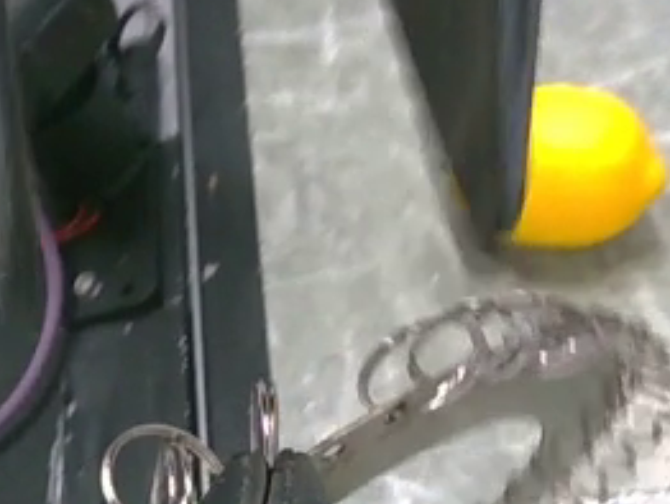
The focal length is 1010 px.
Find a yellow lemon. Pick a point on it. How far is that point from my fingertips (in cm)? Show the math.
Where the fingertips would meet: at (269, 473), depth ≈ 14.9 cm
Yellow lemon: at (597, 172), depth ≈ 39.9 cm
Ahead = object depth - fingertip depth = 39.9 - 14.9 = 25.0 cm
Right of the fingertips ≈ 12.1 cm
Down from the fingertips ≈ -8.8 cm
Straight-line distance = √(ahead² + right² + down²) = √(25.0² + 12.1² + (-8.8)²) = 29.1 cm
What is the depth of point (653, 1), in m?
0.510
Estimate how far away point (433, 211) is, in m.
0.480
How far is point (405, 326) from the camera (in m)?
0.449
